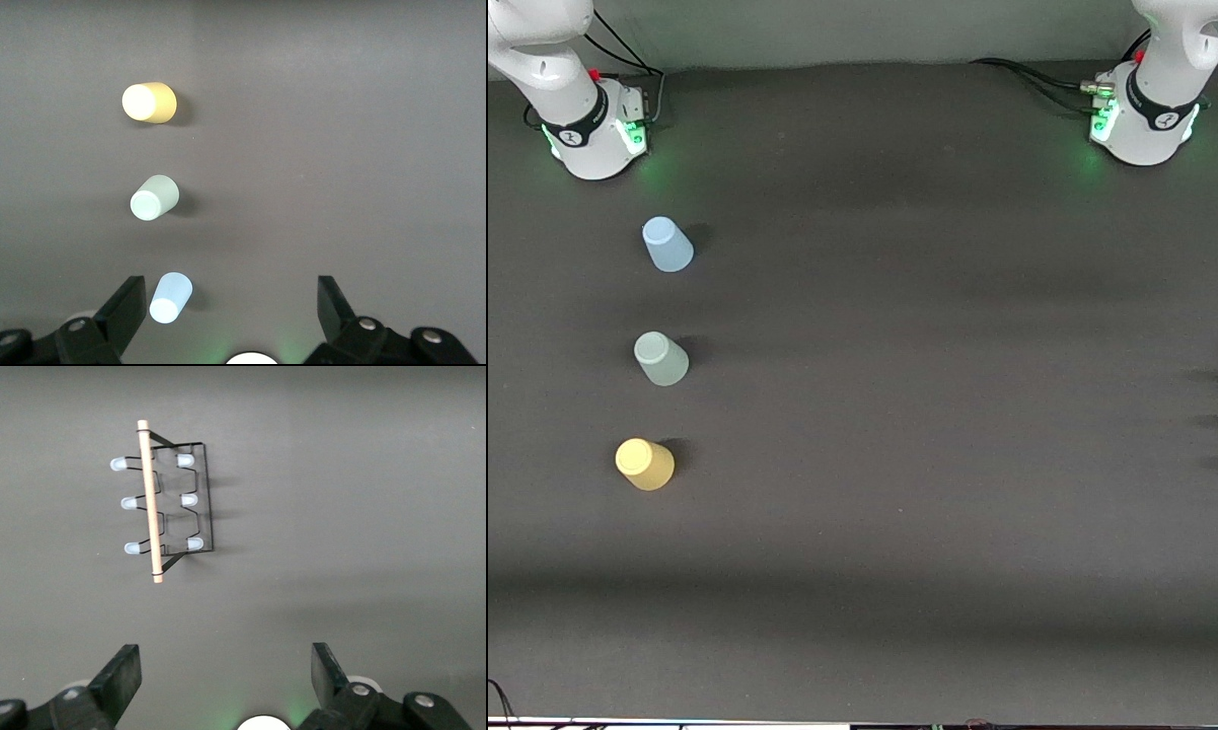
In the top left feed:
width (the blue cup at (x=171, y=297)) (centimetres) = 7
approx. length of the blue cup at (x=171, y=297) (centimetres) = 11
